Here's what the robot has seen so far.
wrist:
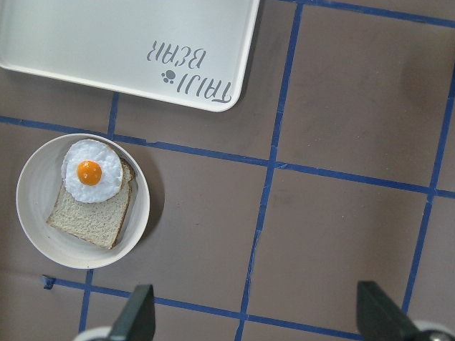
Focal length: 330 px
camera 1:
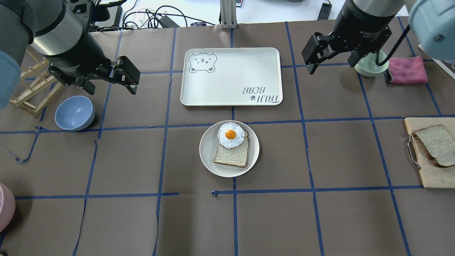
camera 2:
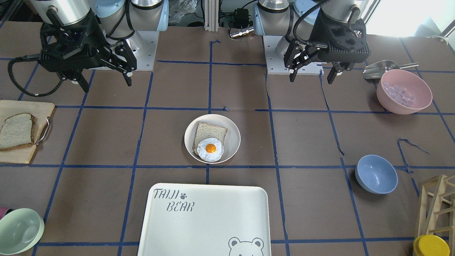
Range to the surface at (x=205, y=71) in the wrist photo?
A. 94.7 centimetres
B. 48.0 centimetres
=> B. 48.0 centimetres
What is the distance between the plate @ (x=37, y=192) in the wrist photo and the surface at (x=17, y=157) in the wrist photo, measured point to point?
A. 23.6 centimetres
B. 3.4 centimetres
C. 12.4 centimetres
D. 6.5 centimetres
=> D. 6.5 centimetres
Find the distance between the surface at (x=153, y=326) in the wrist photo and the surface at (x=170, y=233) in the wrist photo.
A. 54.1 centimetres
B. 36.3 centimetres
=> B. 36.3 centimetres
